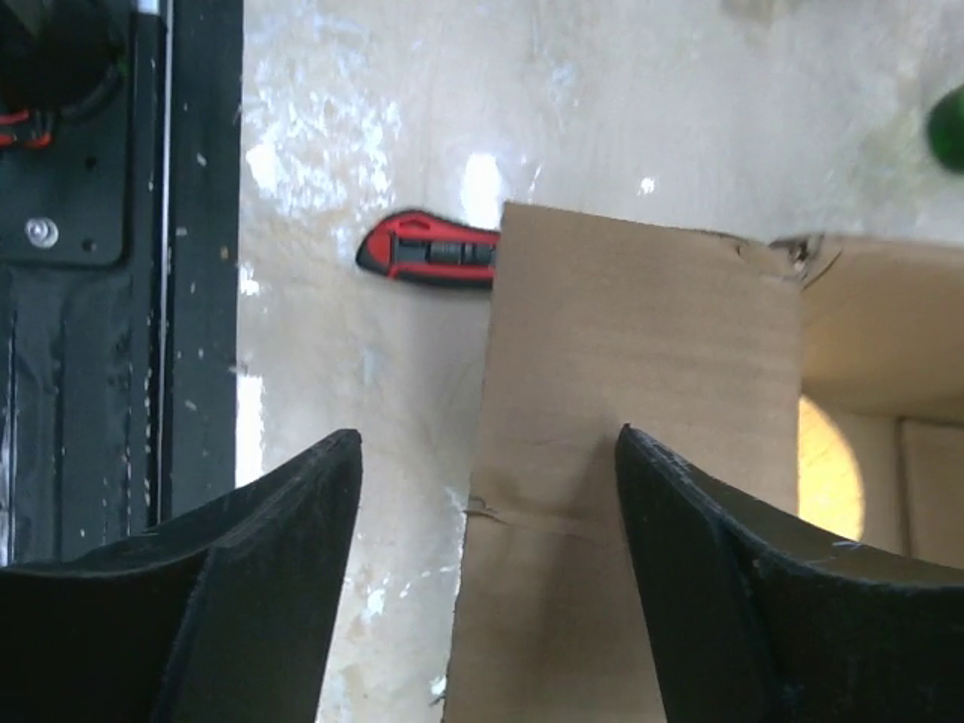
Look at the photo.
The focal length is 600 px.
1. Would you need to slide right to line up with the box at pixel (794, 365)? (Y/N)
Y
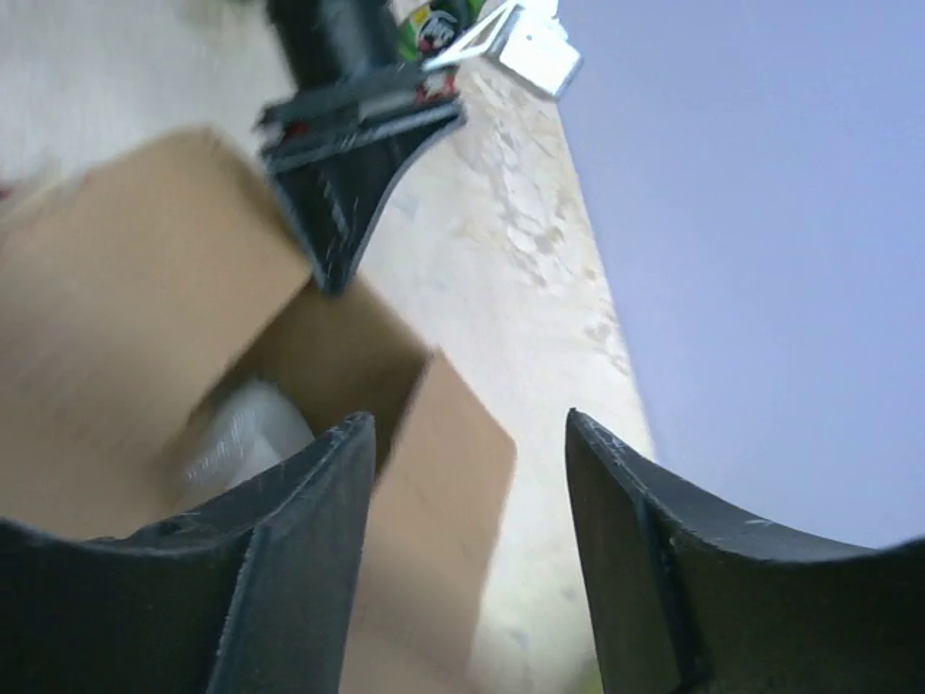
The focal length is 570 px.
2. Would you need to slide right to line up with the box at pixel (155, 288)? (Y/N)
N
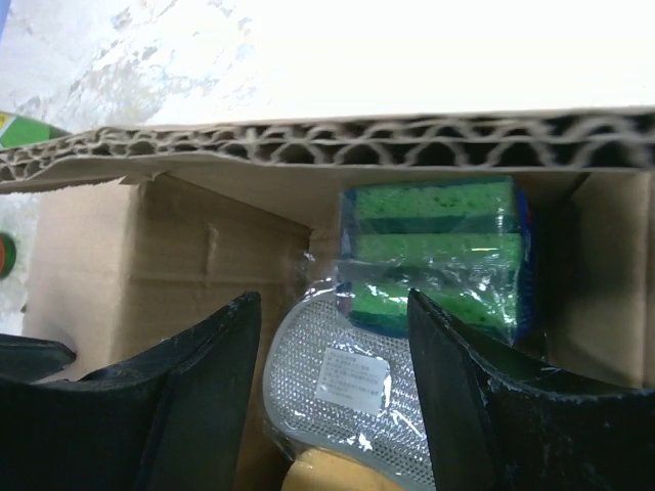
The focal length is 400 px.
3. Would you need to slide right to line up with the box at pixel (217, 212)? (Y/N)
N
